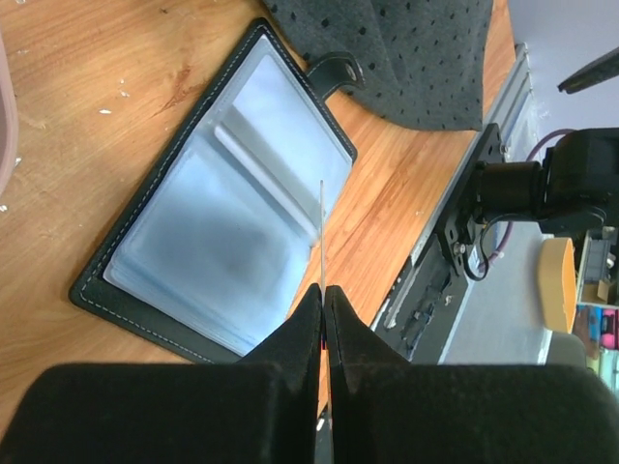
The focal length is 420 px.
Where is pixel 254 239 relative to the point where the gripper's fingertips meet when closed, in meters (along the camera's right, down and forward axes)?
(-0.033, -0.017, 0.057)

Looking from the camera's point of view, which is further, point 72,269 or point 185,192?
point 185,192

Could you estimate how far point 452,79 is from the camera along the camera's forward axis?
36.9 cm

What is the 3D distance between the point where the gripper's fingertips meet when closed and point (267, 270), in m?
0.069

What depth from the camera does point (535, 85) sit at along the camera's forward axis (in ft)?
2.127

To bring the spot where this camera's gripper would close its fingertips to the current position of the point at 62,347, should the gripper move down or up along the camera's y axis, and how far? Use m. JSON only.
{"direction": "down", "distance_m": 0.021}

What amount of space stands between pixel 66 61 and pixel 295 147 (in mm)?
109

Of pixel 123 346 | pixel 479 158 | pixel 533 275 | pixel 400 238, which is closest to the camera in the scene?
pixel 123 346

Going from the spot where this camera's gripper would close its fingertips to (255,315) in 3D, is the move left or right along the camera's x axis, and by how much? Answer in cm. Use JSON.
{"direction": "left", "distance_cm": 3.2}

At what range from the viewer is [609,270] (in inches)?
150.90

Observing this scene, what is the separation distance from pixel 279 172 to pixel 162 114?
6.3 centimetres

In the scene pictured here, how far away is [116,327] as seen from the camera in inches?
6.52

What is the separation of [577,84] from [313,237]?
0.481 ft

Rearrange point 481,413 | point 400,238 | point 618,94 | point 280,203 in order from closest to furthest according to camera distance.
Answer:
point 481,413, point 280,203, point 400,238, point 618,94

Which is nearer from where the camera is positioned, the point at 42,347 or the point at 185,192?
the point at 42,347

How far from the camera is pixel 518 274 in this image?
61.4 centimetres

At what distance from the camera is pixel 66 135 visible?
150mm

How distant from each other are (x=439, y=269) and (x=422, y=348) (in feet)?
0.255

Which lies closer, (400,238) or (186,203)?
(186,203)

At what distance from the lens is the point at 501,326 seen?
0.559m

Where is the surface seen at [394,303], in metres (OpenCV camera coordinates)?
(0.068, 0.057, 0.333)

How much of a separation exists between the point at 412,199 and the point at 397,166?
35 mm

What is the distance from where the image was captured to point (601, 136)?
354 mm

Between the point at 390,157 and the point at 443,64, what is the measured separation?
10.4cm

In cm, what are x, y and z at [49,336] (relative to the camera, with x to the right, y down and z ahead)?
(-9.0, 3.7, 14.8)

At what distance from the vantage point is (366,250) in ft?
0.976

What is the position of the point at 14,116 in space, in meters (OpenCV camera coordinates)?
(-0.070, -0.027, 0.101)
